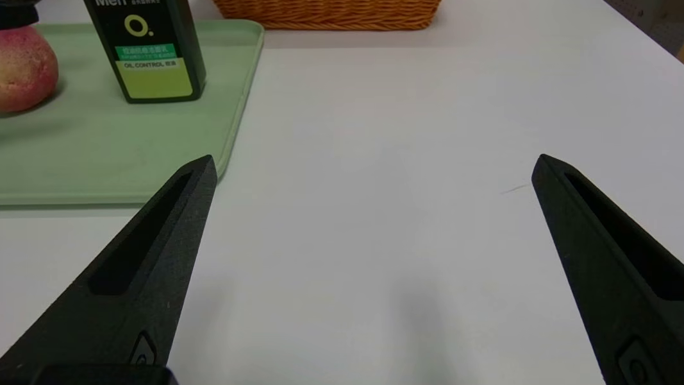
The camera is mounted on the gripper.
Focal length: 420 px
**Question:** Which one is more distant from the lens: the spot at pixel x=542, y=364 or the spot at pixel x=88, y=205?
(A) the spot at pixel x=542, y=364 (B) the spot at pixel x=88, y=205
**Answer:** (B) the spot at pixel x=88, y=205

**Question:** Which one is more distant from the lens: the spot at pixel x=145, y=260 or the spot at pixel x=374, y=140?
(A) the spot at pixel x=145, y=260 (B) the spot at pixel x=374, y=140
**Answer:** (B) the spot at pixel x=374, y=140

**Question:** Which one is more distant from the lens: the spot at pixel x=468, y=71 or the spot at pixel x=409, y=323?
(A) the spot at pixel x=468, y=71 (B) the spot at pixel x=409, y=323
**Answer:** (A) the spot at pixel x=468, y=71

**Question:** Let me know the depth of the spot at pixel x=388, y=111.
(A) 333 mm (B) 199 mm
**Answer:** (A) 333 mm

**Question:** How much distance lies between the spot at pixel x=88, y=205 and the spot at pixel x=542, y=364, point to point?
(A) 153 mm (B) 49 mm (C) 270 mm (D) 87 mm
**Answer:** (C) 270 mm

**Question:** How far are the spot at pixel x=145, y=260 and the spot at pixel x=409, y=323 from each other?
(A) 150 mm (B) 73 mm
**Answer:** (A) 150 mm

